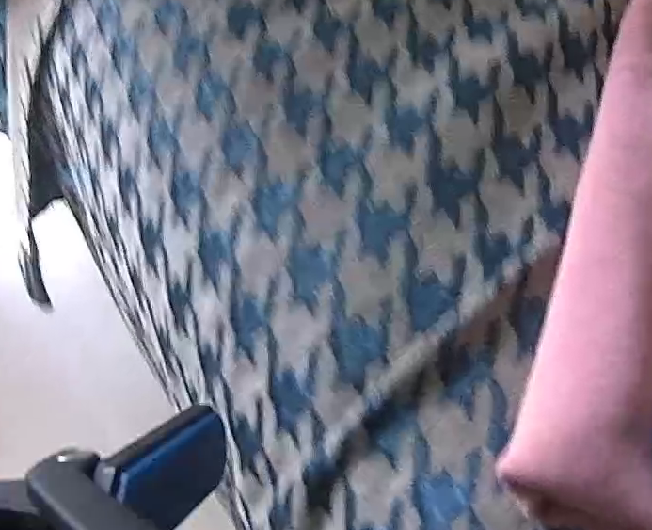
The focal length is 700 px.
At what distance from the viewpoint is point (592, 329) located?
0.156m

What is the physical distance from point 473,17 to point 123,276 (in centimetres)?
15.4

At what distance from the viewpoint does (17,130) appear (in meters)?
0.333

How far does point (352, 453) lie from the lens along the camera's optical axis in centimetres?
17.0

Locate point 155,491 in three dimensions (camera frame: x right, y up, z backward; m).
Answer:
(-0.029, -0.037, -0.111)

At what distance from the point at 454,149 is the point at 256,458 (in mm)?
103

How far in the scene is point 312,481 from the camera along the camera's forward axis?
172mm

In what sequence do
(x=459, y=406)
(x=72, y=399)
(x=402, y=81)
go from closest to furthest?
1. (x=459, y=406)
2. (x=402, y=81)
3. (x=72, y=399)

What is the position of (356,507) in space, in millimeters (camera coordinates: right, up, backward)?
(6, -59, -165)

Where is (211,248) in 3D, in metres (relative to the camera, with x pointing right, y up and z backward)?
(-0.034, 0.005, -0.205)

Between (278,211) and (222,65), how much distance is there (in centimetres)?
6.0

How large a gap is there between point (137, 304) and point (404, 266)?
0.109 metres

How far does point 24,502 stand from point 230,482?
11.7cm

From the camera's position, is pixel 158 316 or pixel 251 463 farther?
pixel 158 316

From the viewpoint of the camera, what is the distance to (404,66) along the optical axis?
214mm

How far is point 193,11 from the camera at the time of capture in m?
0.239

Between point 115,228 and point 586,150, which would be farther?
point 115,228

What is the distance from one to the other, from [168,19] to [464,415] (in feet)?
0.565

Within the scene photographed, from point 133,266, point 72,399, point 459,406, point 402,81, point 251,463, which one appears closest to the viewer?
point 459,406

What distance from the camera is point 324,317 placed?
0.184 meters

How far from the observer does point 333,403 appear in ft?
0.575

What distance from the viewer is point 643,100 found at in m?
0.191

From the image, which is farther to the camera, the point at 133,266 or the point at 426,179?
the point at 133,266
